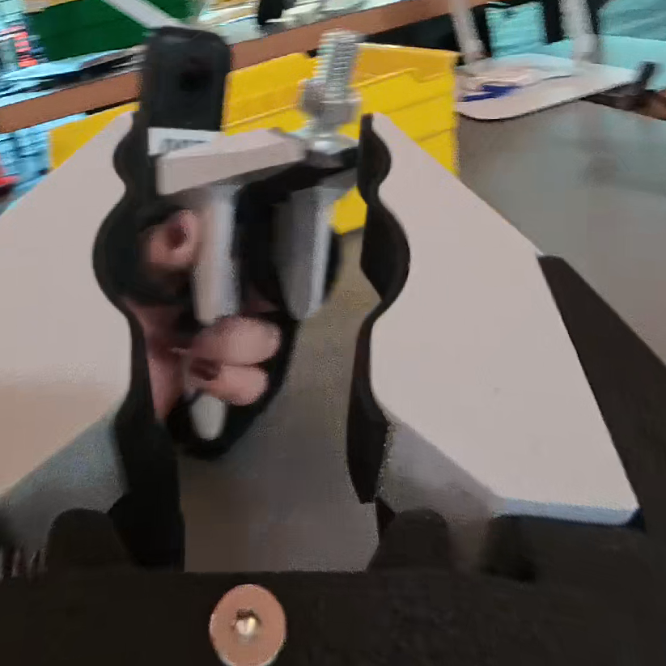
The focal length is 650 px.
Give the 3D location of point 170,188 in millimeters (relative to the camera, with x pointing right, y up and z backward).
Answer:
(-55, 49, -208)

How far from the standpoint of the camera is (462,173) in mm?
515

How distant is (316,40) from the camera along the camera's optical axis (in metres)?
0.732

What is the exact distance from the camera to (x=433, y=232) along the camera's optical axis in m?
0.100

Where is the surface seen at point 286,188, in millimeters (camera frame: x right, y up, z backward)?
(-18, 54, -230)

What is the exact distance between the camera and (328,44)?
16.4 centimetres

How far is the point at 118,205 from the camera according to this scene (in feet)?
0.323

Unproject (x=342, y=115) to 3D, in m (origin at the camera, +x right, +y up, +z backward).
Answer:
(0.002, 0.063, -0.177)

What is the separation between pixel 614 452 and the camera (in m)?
0.076

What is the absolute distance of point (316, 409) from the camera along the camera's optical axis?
314 millimetres

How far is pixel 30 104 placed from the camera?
0.677m

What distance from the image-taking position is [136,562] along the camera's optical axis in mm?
254
